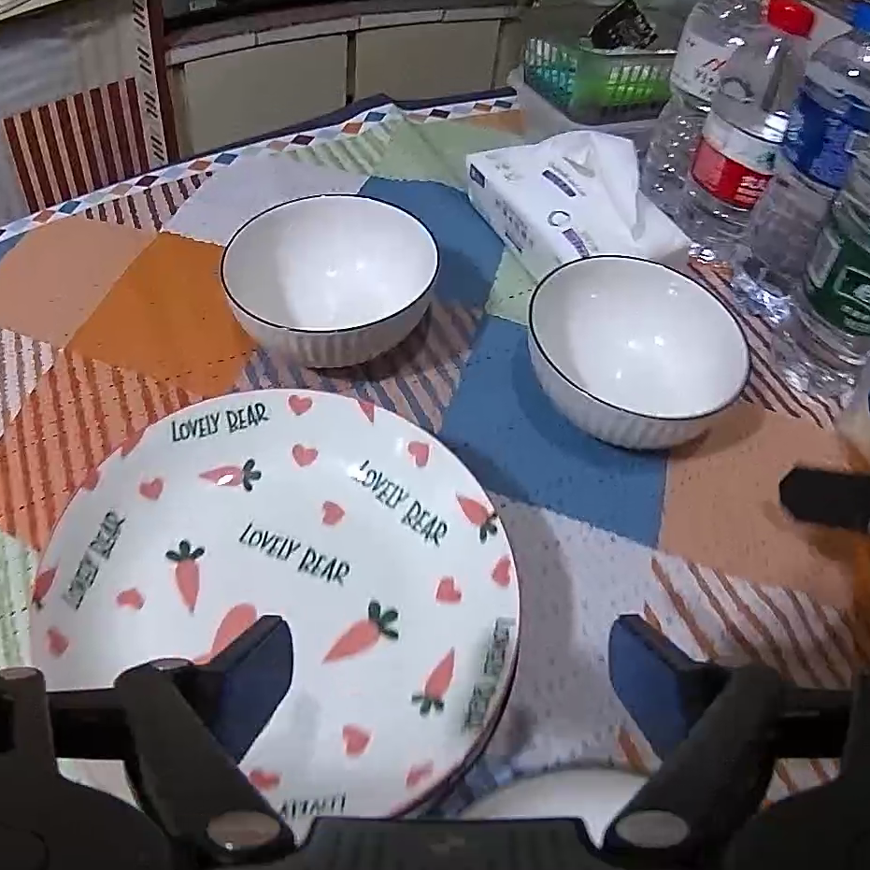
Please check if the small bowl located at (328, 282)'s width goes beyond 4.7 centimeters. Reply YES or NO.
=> YES
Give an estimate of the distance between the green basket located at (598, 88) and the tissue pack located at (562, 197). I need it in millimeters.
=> That's roughly 133 millimeters.
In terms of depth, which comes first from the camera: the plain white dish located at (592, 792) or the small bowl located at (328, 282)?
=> The plain white dish is closer.
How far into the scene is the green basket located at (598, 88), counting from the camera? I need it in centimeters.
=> Somewhere near 46.0 centimeters.
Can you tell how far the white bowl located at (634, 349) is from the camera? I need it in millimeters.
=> Its depth is about 387 millimeters.
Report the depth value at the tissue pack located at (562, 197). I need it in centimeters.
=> Roughly 40.9 centimeters.
